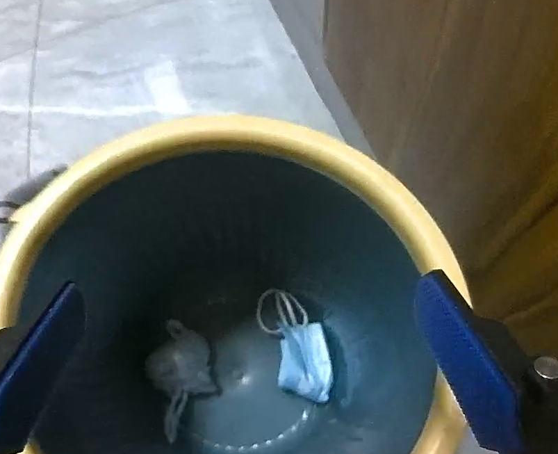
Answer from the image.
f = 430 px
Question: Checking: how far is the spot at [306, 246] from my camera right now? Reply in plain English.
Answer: The spot at [306, 246] lies at roughly 0.33 metres from the camera.

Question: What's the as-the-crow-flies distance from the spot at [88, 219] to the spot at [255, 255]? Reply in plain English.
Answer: The segment joining the spot at [88, 219] and the spot at [255, 255] has a length of 0.17 metres.

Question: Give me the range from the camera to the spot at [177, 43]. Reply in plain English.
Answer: In this image, the depth of the spot at [177, 43] is roughly 0.64 metres.

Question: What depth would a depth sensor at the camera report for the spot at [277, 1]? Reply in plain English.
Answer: In camera coordinates, the spot at [277, 1] has a depth of 0.60 metres.

